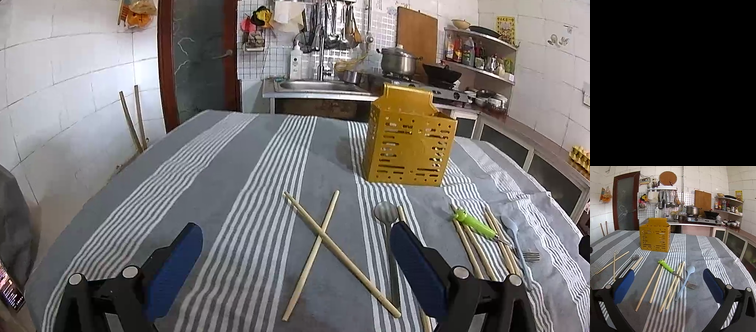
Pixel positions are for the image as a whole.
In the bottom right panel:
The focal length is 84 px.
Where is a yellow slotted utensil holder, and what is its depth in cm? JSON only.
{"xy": [655, 238], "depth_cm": 41.1}
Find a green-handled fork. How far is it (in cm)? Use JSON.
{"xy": [668, 266], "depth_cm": 30.8}
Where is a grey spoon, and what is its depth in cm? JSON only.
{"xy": [632, 260], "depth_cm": 34.6}
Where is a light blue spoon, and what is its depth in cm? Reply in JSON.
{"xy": [686, 280], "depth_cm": 25.3}
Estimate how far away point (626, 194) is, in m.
1.408
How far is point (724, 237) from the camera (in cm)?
135.4
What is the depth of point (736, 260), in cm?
32.2
